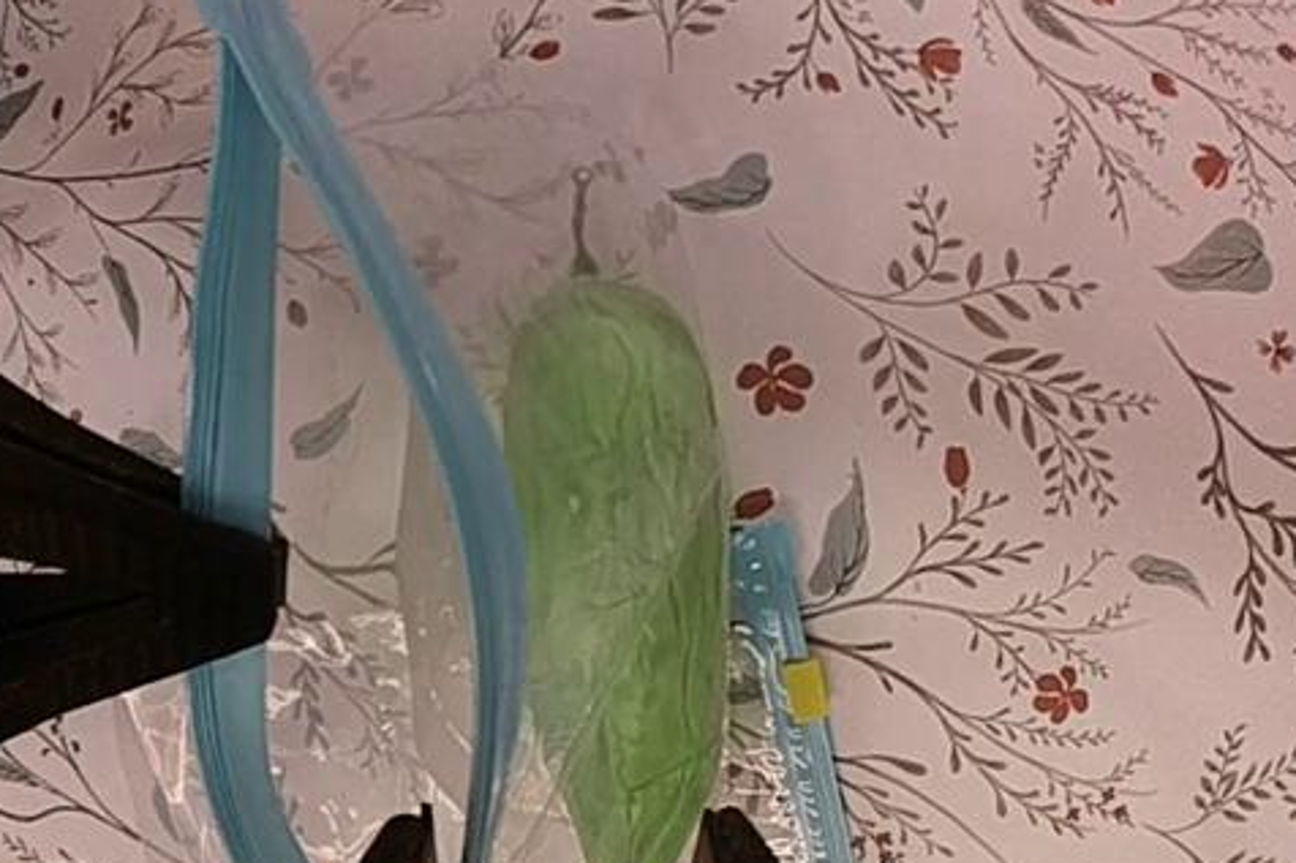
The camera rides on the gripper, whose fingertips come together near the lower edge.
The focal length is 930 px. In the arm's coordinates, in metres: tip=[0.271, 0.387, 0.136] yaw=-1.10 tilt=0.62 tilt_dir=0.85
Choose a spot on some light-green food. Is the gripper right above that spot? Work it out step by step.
Light-green food: pixel (641, 733)
Where the gripper would land: (666, 697)
Offset right in the image: about -0.005 m
Offset up in the image: about -0.007 m
Image right, in the arm's axes = (cos(yaw), sin(yaw)) = (cos(-1.10), sin(-1.10)) = (0.454, -0.891)
Image up, in the arm's axes = (-sin(yaw), cos(yaw)) = (0.891, 0.454)
Move = offset right * image right + offset up * image up = -0.005 * (0.454, -0.891) + (-0.007) * (0.891, 0.454) = (-0.009, 0.001) m
Target = tip + move = (0.271, 0.387) + (-0.009, 0.001) = (0.262, 0.388) m
Distance to move = sqrt((-0.009)^2 + 0.001^2) = 0.009 m
Lined up (within 0.02 m)? 0.009 < 0.02, so yes
